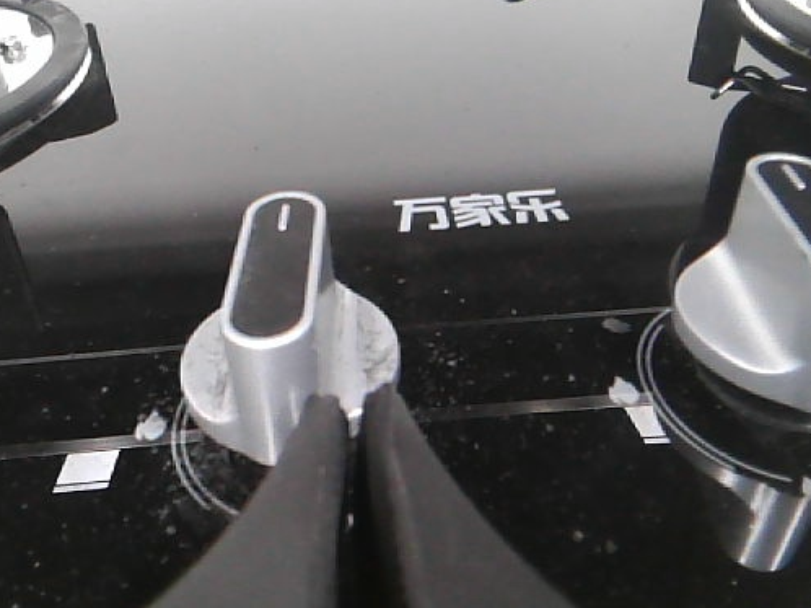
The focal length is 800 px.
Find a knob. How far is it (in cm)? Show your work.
Location: (774, 305)
Endpoints: (773, 154), (773, 401)
Size in pixels = 401 - 154 = 247 px
True size: about 4.8 cm
Depth = focal length * true size / size in pixels = 800 * 4.8 / 247 = 15.5 cm
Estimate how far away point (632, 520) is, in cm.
14.4
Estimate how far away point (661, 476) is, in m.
0.151
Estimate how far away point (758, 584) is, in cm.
13.4
